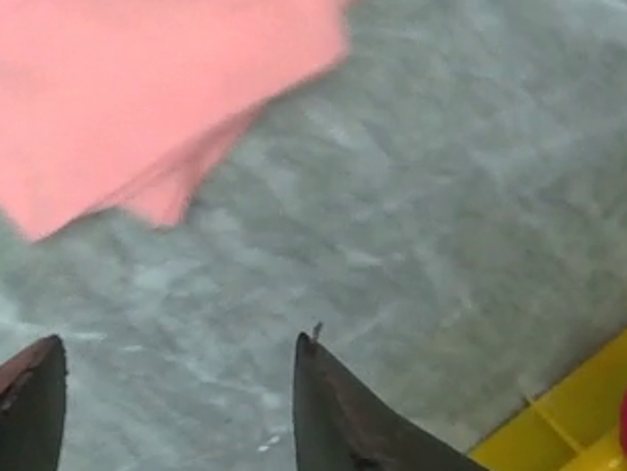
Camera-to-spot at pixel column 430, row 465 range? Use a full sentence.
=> Along the camera's viewing axis, the spot at pixel column 430, row 465 is 90 millimeters out.
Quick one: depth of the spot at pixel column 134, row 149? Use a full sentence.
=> The estimated depth of the spot at pixel column 134, row 149 from the camera is 244 millimeters.
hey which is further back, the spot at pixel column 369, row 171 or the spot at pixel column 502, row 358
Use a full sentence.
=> Of the spot at pixel column 369, row 171 and the spot at pixel column 502, row 358, the one sitting further away is the spot at pixel column 502, row 358.
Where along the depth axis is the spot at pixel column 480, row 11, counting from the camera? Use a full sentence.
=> From where the picture was taken, the spot at pixel column 480, row 11 is about 287 millimeters away.
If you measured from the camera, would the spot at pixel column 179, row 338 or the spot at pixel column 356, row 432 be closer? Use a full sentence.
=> Checking the spot at pixel column 179, row 338 against the spot at pixel column 356, row 432, the one with less depth is the spot at pixel column 356, row 432.
